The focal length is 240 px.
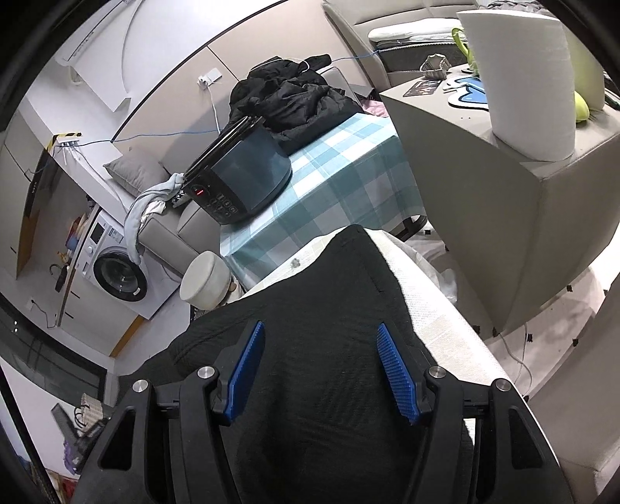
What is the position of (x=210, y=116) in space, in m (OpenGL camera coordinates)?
(-0.929, 1.300, -1.602)

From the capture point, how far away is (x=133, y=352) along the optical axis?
5.840 ft

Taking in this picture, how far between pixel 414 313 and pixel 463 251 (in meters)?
0.343

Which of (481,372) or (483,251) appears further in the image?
(483,251)

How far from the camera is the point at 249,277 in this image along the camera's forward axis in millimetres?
664

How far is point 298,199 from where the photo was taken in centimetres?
57.8

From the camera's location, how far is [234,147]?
52.9cm

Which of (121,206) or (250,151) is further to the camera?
(121,206)

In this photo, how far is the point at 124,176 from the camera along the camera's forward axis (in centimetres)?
127.5

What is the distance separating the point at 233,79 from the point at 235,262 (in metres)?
1.921

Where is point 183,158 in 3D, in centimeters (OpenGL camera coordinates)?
(-118.4, 94.6, -168.7)

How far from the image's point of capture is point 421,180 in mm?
461

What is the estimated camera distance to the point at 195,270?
4.084 ft

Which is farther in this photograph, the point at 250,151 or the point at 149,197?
the point at 149,197

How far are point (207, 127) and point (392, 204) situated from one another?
184.2 cm

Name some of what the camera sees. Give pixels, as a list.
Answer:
- black knit garment (329, 310)

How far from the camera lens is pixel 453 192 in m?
0.330

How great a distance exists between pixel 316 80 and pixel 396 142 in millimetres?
718
